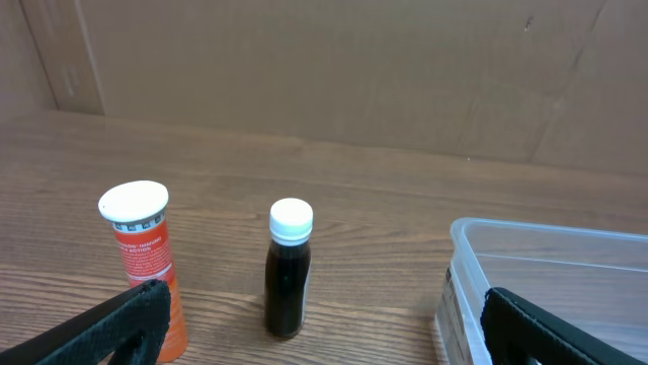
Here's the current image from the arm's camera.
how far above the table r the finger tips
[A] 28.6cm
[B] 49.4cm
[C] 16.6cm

C

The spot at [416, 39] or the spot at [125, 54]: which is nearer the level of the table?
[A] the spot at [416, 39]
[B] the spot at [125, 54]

B

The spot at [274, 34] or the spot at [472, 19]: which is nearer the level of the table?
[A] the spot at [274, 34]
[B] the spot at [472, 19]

A

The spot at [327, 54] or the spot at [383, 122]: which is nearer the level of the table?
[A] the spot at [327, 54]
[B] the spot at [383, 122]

B

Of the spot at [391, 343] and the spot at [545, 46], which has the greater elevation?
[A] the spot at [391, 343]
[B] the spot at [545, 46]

B

